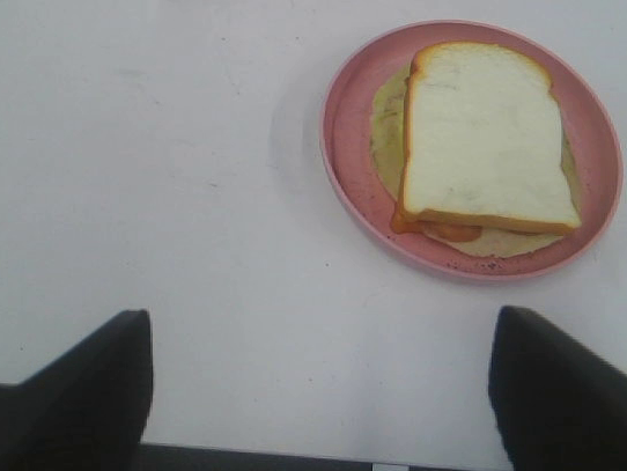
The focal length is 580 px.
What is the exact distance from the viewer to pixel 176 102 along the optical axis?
16.91 inches

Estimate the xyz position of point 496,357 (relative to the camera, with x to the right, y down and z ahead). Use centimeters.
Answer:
(3.7, 2.5, 12.0)

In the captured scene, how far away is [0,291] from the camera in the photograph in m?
0.37

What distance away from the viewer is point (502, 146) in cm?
37.2

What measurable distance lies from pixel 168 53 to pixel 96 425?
0.40 metres

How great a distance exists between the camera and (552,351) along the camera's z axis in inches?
3.86

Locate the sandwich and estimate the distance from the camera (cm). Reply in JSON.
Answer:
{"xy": [485, 153], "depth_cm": 36.9}

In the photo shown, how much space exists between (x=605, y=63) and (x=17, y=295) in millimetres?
474

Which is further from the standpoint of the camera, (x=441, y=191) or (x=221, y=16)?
(x=221, y=16)

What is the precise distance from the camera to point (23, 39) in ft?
1.45

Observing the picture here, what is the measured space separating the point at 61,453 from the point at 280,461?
27.9cm

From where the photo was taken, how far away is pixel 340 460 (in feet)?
1.13

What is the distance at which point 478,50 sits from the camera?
40.0 centimetres

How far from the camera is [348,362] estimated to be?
1.194 feet

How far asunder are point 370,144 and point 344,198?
56 mm

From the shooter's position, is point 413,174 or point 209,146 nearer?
point 413,174

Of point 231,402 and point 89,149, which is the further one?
point 89,149

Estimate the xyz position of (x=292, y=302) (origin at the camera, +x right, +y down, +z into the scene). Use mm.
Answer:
(-14, 43, 377)
